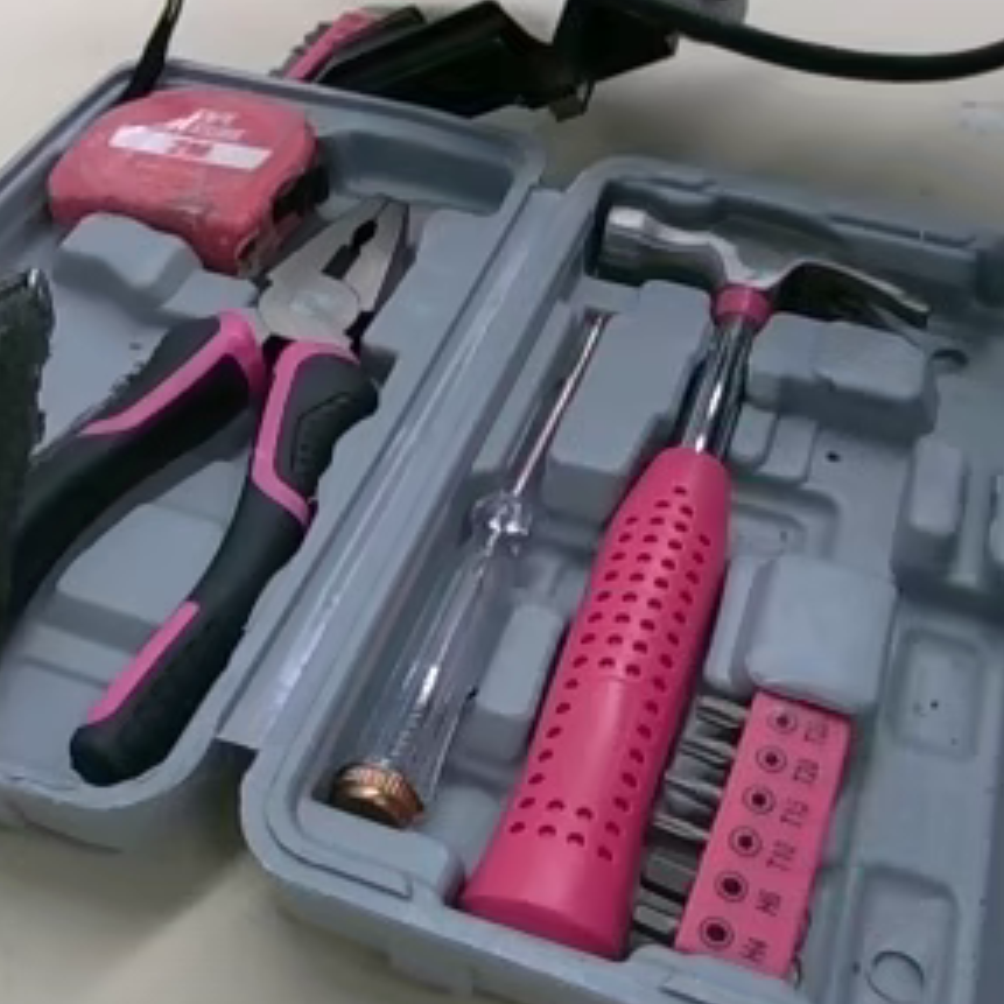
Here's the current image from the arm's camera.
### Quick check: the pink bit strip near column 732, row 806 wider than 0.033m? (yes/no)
No

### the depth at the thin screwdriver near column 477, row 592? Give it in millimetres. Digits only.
238

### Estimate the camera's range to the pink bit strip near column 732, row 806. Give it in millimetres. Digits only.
203

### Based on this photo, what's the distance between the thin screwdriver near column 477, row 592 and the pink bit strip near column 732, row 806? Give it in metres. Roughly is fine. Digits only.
0.06

